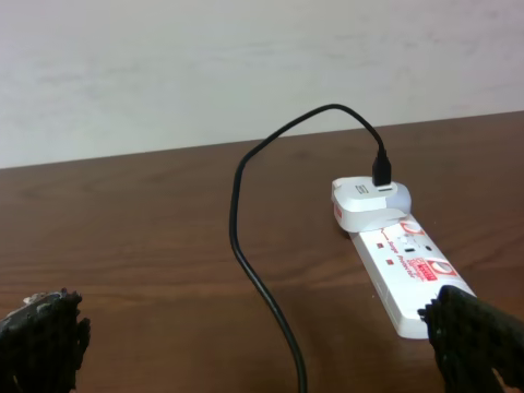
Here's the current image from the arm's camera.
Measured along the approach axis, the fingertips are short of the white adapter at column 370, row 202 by 22.3 cm.
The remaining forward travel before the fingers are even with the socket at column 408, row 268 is 16.7 cm.
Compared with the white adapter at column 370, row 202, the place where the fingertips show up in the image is lower.
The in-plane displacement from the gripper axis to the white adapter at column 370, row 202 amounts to 11.3 cm right and 7.1 cm down.
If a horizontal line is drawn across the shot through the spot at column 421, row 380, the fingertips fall above it.
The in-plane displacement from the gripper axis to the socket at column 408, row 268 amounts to 13.2 cm right and 10.3 cm down.
